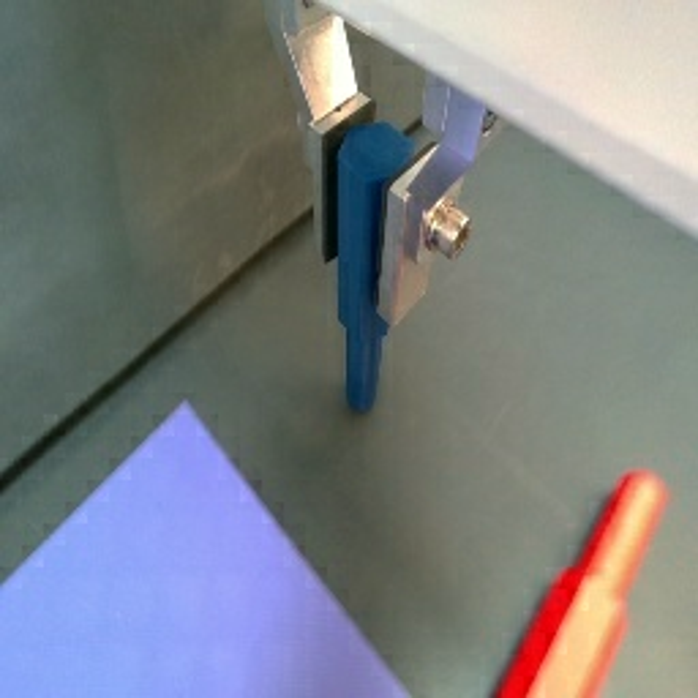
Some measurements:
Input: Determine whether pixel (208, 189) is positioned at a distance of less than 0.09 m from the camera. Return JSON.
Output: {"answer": false}
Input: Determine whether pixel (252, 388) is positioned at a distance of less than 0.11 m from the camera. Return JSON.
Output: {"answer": false}
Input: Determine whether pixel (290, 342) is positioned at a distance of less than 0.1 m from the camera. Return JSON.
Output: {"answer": false}
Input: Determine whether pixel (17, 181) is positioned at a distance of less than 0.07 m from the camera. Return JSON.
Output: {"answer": false}
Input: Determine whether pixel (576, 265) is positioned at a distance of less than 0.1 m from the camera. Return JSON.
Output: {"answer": false}
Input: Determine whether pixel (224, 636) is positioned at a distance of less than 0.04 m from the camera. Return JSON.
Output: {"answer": false}
